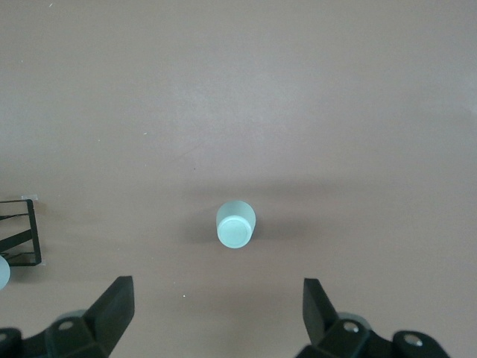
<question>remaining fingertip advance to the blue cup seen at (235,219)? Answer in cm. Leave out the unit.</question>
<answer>30.0</answer>
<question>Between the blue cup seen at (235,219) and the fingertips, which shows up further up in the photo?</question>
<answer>the blue cup seen at (235,219)</answer>
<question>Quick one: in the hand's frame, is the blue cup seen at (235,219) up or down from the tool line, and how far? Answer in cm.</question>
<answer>3.9 down</answer>
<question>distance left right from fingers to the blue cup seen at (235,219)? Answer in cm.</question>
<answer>0.6 right</answer>
